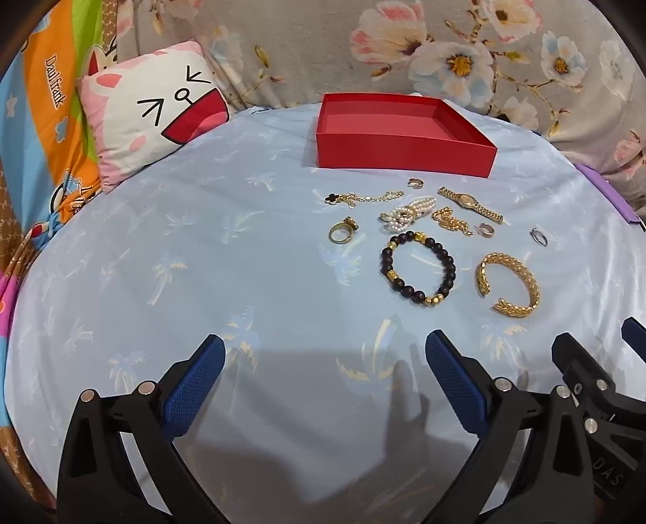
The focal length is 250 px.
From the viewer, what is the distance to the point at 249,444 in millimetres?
97

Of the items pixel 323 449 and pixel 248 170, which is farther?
pixel 248 170

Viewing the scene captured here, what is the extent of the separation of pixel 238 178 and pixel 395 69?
0.470 meters

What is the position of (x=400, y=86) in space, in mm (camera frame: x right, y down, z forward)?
(190, -431, 476)

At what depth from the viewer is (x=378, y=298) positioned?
158 millimetres

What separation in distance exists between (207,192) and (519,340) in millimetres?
347

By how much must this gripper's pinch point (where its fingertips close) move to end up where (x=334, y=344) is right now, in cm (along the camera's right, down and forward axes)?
(0.7, 1.3, 0.7)

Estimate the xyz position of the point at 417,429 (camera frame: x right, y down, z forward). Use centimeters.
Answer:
(4.8, 8.5, 9.9)

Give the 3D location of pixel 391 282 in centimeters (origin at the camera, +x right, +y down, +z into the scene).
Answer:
(4.7, 1.4, 16.5)

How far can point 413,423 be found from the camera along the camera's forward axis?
3.98 inches

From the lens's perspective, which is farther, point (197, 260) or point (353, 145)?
point (353, 145)

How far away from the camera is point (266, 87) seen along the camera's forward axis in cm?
52.0

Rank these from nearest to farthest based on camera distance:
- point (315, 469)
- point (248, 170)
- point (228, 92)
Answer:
point (315, 469) < point (248, 170) < point (228, 92)

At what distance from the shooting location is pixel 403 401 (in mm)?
110

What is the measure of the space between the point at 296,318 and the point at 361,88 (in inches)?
23.38

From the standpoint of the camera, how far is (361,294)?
16.1 centimetres

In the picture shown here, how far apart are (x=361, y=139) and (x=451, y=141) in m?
0.114

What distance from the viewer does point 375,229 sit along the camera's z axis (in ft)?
0.681

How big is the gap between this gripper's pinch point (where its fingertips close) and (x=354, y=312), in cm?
2.9

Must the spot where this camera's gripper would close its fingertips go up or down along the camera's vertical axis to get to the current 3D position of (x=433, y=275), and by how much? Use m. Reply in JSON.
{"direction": "up", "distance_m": 0.025}

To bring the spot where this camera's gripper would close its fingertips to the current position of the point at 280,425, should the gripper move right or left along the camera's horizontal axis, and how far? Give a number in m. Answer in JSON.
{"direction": "left", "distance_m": 0.022}

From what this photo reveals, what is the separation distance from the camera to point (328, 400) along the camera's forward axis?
0.115 metres

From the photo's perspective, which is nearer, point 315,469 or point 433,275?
point 315,469

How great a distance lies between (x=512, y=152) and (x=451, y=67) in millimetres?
266

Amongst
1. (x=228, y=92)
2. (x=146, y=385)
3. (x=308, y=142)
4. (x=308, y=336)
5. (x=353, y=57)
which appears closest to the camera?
(x=146, y=385)

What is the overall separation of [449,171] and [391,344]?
25.6 cm

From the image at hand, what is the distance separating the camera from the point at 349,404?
112 millimetres
